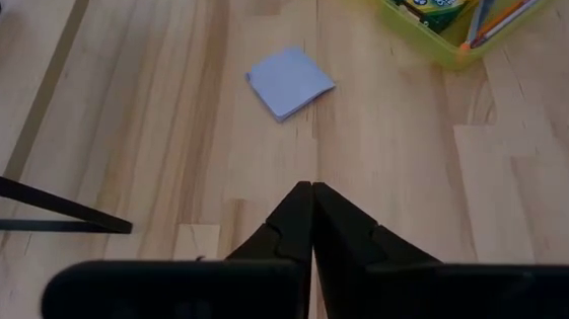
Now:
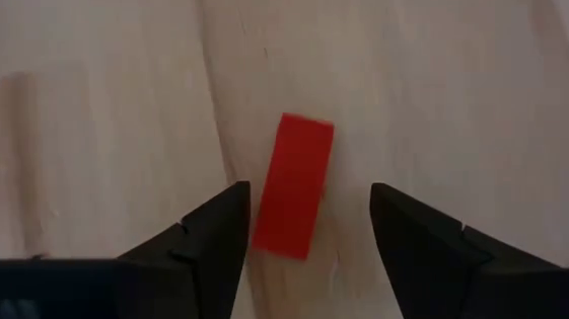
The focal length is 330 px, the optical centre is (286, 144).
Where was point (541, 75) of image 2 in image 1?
[461, 246]
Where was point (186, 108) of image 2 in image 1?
hidden
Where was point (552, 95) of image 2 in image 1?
[464, 256]
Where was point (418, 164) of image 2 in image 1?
hidden
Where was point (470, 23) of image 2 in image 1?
[433, 216]
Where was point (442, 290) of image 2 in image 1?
on the gripper
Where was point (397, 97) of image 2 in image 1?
hidden
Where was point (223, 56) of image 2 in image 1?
hidden
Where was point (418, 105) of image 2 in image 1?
hidden
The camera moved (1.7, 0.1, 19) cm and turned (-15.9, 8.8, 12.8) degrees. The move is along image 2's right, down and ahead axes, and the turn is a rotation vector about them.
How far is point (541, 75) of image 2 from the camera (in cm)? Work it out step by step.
Match in image 1: (461, 246)
Lens distortion: small
Corrected for the turn = (461, 246) rotated by (15.9, -8.8, -12.8) degrees = (403, 117)
Disparity in x = 403 - 541 = -138 px
Pixels from centre = 403 - 286 = 117 px
Depth = (focal length * move right - pixels from centre * move ahead) / disparity = (330 * 1.7 - 117 * 19) / (-138) = (561 - 2223) / (-138) = -1662 / (-138) = 12.0 cm
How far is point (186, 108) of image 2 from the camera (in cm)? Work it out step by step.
Match in image 1: hidden, so can't triangulate
Depth by eye: about 12.2 cm
